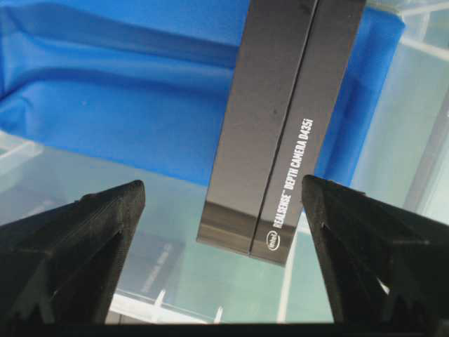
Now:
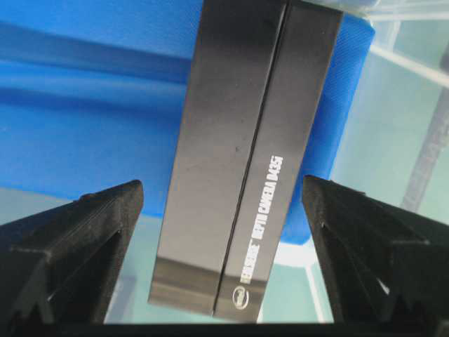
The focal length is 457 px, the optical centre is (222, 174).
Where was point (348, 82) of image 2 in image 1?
[379, 69]
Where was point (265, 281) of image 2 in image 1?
[294, 226]
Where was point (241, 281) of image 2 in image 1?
[274, 225]
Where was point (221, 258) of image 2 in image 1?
[258, 205]
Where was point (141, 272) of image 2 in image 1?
[189, 238]
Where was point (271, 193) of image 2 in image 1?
[302, 150]
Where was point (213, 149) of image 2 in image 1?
[255, 112]
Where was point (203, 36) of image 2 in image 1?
[251, 18]
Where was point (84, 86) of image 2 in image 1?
[151, 68]
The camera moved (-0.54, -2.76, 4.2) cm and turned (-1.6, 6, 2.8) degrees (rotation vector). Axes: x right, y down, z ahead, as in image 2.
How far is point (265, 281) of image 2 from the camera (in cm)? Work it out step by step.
Same point in image 1: (294, 226)
Lens distortion: small
Corrected for the turn = (294, 226) rotated by (1.6, -6, -2.8) degrees = (248, 210)
Parallax in y = 210 - 281 = -71 px
Pixels from centre = 210 - 174 = 36 px
Depth = (focal length · move down - pixels from centre · move ahead) / parallax = (457 · (-2.76) - 36 · 4.2) / (-71) = (-1261.32 - 151.2) / (-71) = -1412.52 / (-71) = 19.9 cm
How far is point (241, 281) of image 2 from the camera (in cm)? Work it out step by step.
Same point in image 1: (274, 225)
Lens distortion: small
Corrected for the turn = (274, 225) rotated by (1.6, -6, -2.8) degrees = (228, 210)
Parallax in y = 210 - 281 = -71 px
Pixels from centre = 210 - 174 = 36 px
Depth = (focal length · move down - pixels from centre · move ahead) / parallax = (457 · (-2.76) - 36 · 4.2) / (-71) = (-1261.32 - 151.2) / (-71) = -1412.52 / (-71) = 19.9 cm
